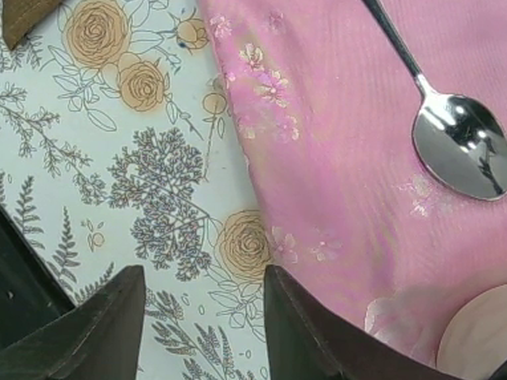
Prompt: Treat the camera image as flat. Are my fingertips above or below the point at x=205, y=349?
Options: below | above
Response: above

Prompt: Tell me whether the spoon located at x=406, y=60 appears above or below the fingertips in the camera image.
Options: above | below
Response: above

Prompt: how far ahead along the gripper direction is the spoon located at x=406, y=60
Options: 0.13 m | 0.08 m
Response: 0.13 m

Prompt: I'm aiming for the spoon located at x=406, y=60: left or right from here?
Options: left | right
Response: right

